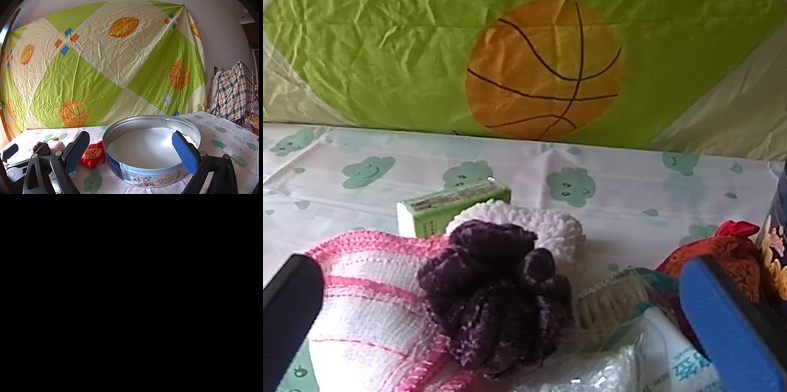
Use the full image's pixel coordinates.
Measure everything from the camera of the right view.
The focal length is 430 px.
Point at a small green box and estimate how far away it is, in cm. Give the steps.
Location: (454, 204)
Edge pixels: (398, 223), (511, 194)
Apparent size = sqrt((511 - 398)^2 + (223 - 194)^2) = 117 px
True size ≈ 7.2 cm
Distance = focal length * true size / apparent size = 430 * 7.2 / 117 = 26.5 cm
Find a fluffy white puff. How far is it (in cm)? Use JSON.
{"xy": [548, 221], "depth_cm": 21.4}
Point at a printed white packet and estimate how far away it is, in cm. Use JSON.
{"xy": [681, 371], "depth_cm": 12.9}
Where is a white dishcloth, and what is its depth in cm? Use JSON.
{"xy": [379, 357], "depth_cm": 13.9}
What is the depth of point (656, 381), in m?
0.128
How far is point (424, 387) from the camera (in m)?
0.129
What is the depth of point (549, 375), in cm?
13.6
